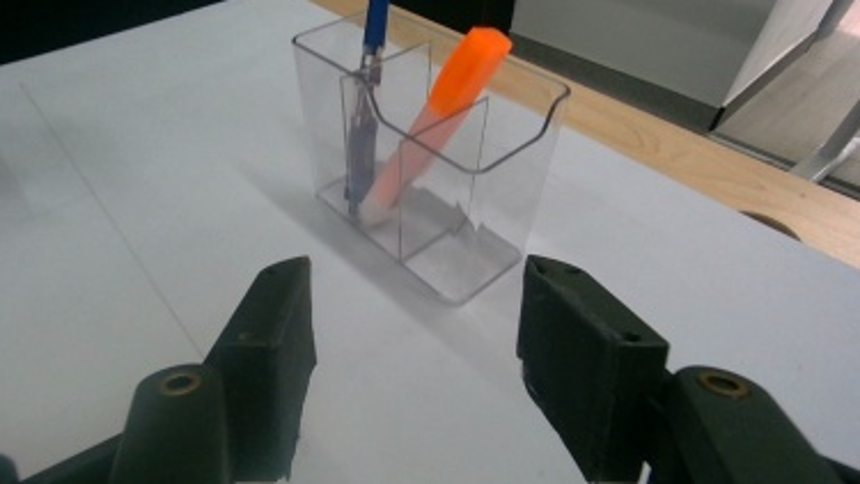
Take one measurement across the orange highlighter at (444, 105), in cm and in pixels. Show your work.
Real span ≈ 11.5 cm
Opposite edges: (366, 223), (495, 30)
Span in the image = √((495 − 366)² + (223 − 30)²) = 232 px
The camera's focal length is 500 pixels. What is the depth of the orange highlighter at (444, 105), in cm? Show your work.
Depth = focal length × real span ÷ span in the image = 500 × 11.5 ÷ 232 = 24.8 cm
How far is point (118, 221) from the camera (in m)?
0.314
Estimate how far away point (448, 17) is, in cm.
135.3
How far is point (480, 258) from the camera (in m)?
0.242
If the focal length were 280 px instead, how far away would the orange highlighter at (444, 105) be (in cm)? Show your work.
Depth = focal length × real span ÷ span in the image = 280 × 11.5 ÷ 232 = 13.9 cm
